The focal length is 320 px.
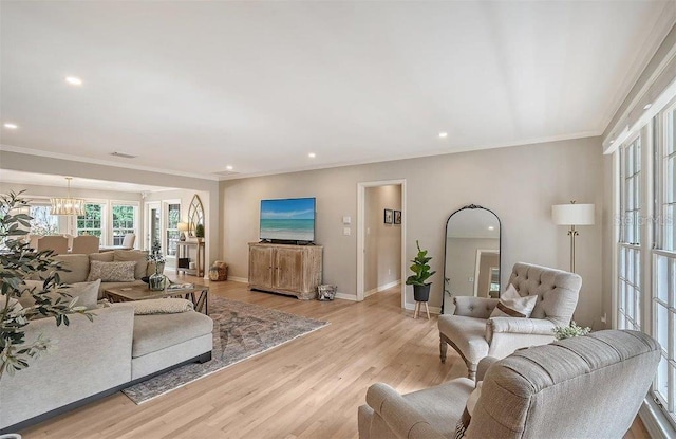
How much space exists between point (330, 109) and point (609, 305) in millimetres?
3698

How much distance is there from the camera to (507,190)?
4.38m

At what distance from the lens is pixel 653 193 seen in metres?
2.34

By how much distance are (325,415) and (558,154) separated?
4.06m

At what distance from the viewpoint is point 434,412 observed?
4.91 ft

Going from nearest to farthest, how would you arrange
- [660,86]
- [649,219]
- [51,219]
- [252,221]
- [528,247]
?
[660,86], [649,219], [528,247], [252,221], [51,219]

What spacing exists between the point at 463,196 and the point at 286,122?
2.78 meters

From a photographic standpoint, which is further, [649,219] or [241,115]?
[241,115]

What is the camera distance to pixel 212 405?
93.0 inches

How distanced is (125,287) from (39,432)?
2.83 metres

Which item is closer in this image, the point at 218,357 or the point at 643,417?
the point at 643,417

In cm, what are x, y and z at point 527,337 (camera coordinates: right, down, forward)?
(152, 95, 255)

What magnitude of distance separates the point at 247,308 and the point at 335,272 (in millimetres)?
1731

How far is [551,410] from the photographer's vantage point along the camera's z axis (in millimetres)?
817

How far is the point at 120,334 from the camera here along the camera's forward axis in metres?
2.42

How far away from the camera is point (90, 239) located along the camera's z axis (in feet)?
22.0

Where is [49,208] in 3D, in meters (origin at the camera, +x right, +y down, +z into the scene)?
(-7.70, -0.28, 8.49)

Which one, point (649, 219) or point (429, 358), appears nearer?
point (649, 219)

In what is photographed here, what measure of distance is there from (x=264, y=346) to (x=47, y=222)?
8.73m

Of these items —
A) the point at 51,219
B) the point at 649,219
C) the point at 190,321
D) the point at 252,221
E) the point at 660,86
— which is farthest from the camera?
the point at 51,219

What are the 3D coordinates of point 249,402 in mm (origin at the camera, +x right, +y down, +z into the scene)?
(-668, 1385, 2414)

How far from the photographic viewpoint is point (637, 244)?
2.74 metres

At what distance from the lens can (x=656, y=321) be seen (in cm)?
220
